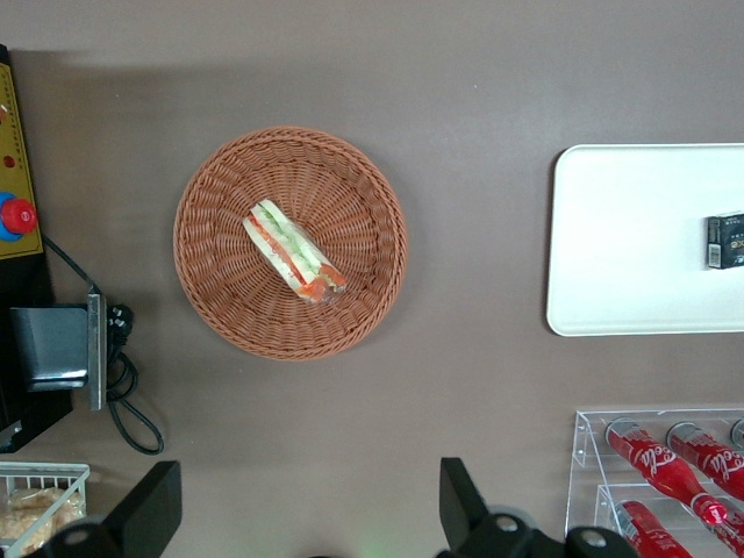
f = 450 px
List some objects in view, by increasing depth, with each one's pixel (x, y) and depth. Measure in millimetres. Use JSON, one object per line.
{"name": "wrapped sandwich", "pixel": [291, 251], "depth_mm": 523}
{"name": "red soda bottle", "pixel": [653, 460], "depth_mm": 587}
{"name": "brown wicker basket", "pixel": [323, 183], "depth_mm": 592}
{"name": "red soda bottle", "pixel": [723, 465], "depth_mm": 596}
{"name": "white tray", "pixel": [628, 245], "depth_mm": 632}
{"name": "white plastic basket", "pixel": [71, 478], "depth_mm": 668}
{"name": "wrapped sandwich", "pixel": [24, 506], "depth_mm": 670}
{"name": "clear plastic bin", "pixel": [601, 479], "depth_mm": 703}

